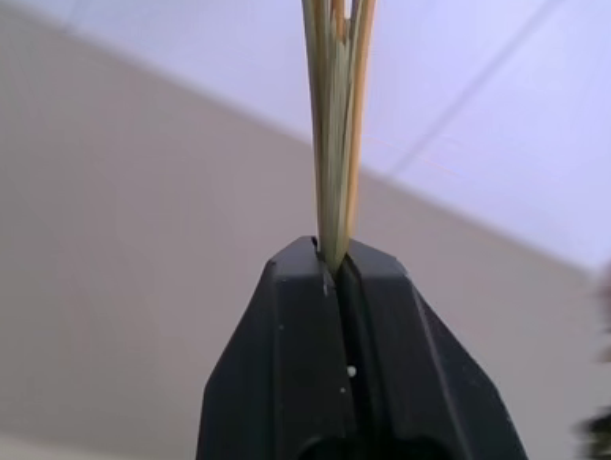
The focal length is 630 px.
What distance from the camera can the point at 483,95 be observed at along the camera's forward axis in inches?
26.20

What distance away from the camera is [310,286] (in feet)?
0.262

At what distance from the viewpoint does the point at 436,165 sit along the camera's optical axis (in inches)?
28.24

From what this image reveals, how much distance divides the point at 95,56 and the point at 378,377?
1.768 ft

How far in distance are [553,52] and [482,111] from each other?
3.52 inches

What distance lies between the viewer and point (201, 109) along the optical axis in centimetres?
60.3

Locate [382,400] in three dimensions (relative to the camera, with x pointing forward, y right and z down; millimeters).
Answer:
(67, 8, 18)

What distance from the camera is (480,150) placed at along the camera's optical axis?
2.358 feet

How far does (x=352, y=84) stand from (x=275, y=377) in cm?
4.5

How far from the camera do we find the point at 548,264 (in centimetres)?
88.4

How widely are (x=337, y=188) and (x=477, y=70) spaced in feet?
1.958

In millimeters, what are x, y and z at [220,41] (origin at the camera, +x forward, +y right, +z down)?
(561, -78, -172)

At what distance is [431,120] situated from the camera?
67.1 centimetres

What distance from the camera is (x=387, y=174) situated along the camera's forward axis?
708mm

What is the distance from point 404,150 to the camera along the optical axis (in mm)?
692

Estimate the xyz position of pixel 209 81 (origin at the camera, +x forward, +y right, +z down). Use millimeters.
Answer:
(585, -92, -142)
